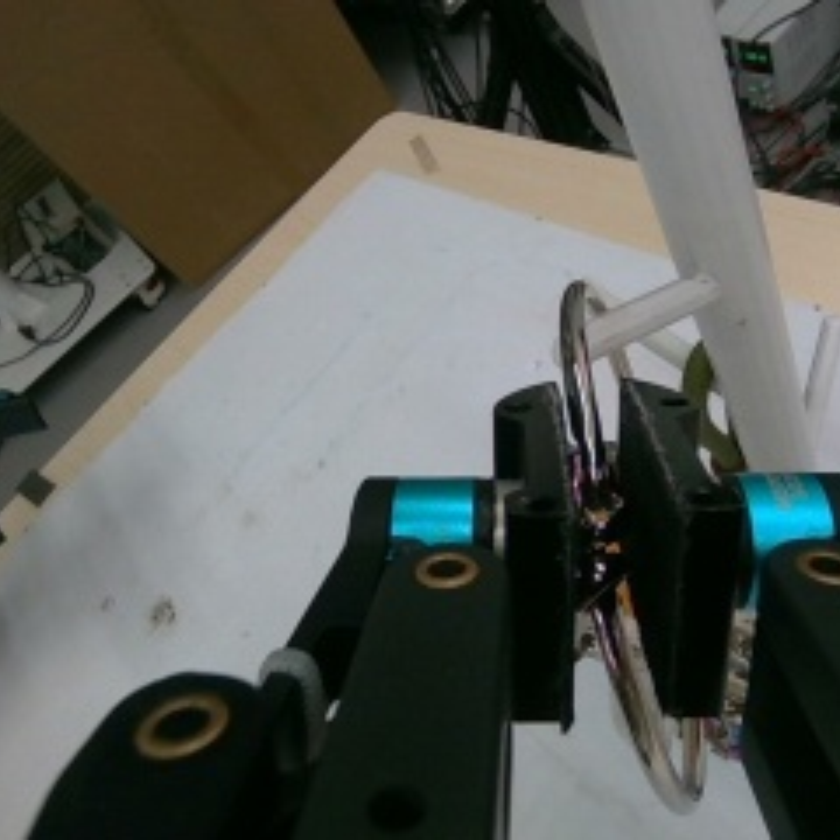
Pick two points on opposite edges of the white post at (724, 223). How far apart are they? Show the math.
True span ≈ 1.9 cm
Edges: (669, 244), (761, 211)
Span in pixels = √((761 − 669)² + (244 − 211)²) = 98 px
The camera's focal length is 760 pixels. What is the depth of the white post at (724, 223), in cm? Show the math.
Depth = focal length × true span / span in pixels = 760 × 1.9 / 98 = 14.7 cm
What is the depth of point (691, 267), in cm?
16.0
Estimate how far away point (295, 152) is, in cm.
190.9
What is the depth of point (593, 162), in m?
0.54
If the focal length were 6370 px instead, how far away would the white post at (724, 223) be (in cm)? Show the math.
Depth = focal length × true span / span in pixels = 6370 × 1.9 / 98 = 123.5 cm
